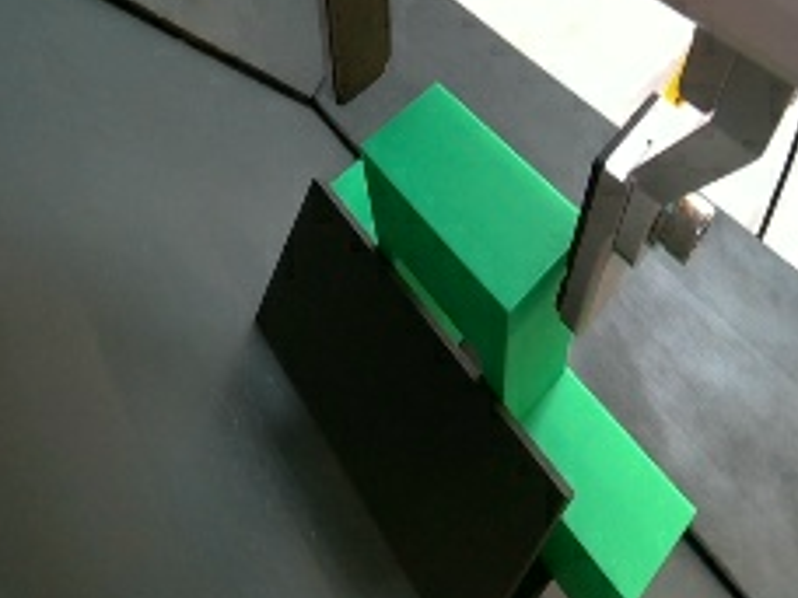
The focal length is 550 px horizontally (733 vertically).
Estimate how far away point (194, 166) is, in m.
0.275
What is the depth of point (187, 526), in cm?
12.9
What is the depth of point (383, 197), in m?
0.163
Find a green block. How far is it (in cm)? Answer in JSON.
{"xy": [481, 232], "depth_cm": 14.2}
